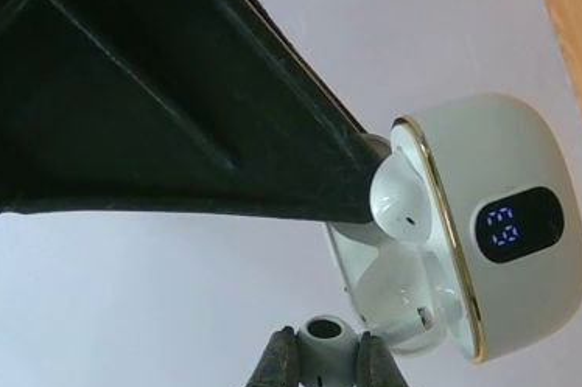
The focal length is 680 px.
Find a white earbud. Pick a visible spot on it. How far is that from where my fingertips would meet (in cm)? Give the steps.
Where the fingertips would meet: pixel (332, 343), depth ≈ 14.9 cm
White earbud: pixel (397, 195), depth ≈ 13.4 cm
Ahead = object depth − fingertip depth = 13.4 − 14.9 = -1.5 cm
Right of the fingertips ≈ 1.3 cm
Down from the fingertips ≈ -3.1 cm
Total distance = √(ahead² + right² + down²) = √((-1.5)² + 1.3² + (-3.1)²) = 3.7 cm
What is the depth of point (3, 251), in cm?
60.9
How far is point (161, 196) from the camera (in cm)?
14.0
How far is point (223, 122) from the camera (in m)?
0.138
